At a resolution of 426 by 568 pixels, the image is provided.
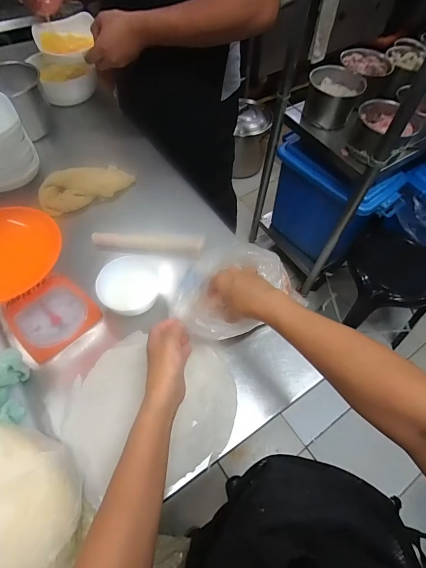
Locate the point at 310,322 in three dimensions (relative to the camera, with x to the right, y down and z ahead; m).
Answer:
(0.107, 0.042, 0.350)

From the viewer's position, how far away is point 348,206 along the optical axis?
1.07 m

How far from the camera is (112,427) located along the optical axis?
45.8 centimetres

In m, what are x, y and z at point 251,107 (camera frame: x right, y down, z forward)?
(0.216, -0.988, 1.785)

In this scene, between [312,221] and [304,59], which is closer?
[312,221]

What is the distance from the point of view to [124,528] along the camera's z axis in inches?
11.83

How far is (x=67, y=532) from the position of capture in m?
0.35

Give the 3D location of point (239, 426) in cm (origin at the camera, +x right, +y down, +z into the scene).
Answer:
(3.9, 20.8, 46.9)

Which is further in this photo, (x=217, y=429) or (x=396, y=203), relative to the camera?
(x=396, y=203)

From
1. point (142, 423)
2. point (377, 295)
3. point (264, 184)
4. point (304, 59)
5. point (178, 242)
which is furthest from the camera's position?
point (304, 59)

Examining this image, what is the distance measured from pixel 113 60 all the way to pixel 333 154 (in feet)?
2.28

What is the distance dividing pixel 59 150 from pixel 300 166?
0.81 metres

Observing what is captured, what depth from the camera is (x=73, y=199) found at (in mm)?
661

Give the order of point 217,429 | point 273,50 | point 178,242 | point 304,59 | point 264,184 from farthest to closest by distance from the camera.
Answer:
point 304,59, point 273,50, point 264,184, point 178,242, point 217,429

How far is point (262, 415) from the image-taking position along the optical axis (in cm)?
48.3

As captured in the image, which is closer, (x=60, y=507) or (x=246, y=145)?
(x=60, y=507)

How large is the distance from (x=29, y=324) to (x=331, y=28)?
2.34m

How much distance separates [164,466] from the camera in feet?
1.14

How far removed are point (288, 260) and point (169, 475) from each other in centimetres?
126.4

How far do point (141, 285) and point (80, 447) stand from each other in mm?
254

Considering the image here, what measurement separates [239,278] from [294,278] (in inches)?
47.84

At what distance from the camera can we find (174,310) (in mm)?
489

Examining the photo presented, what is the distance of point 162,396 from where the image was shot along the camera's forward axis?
36.2 centimetres
